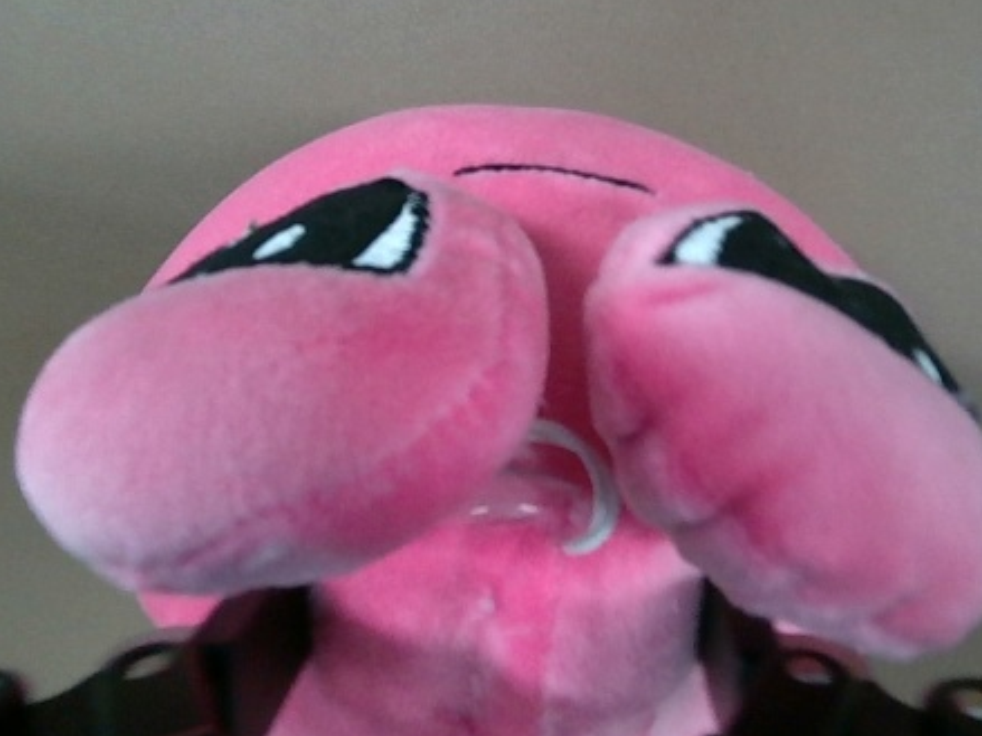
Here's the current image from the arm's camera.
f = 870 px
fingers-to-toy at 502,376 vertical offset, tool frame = 0.051 metres up
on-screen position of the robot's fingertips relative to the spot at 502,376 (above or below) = below
